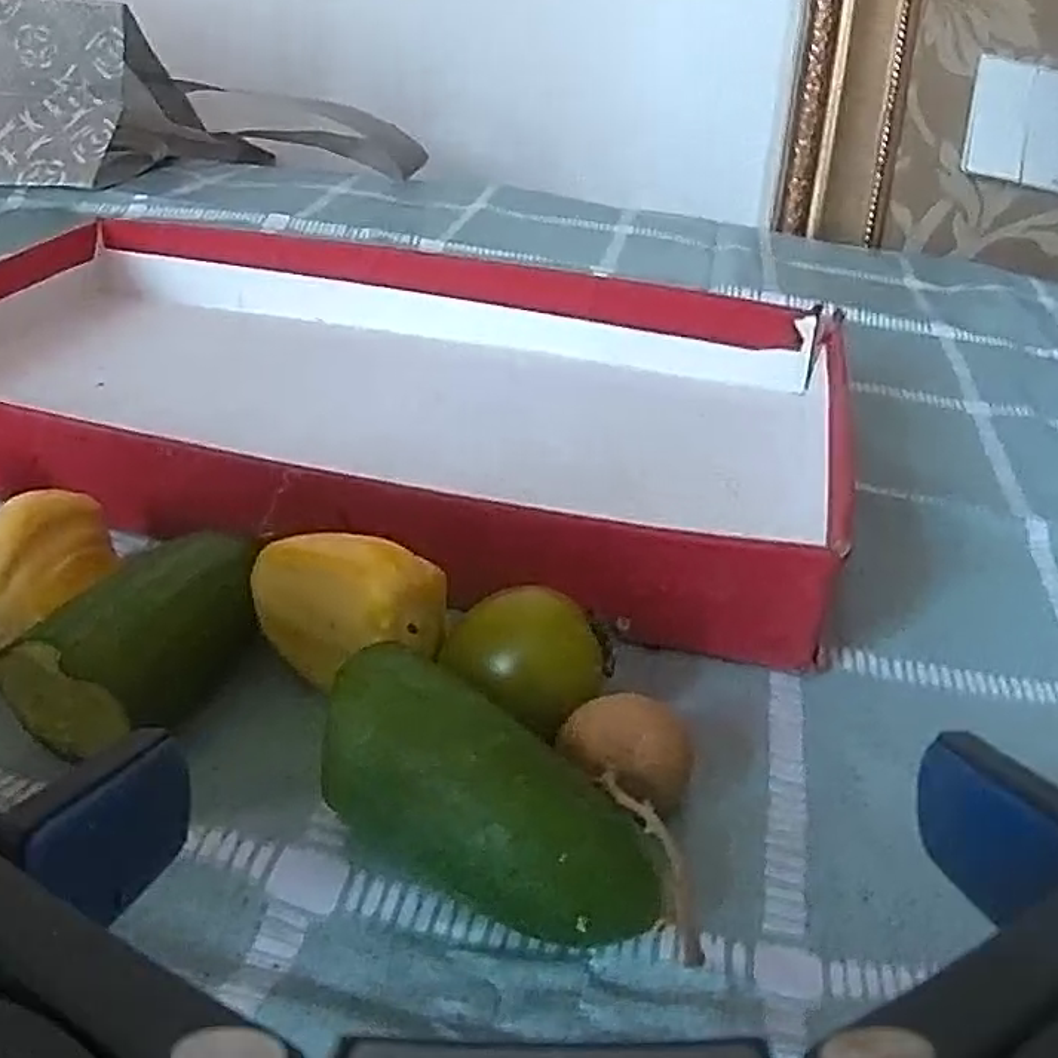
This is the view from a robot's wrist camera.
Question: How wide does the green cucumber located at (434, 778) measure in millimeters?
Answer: 32

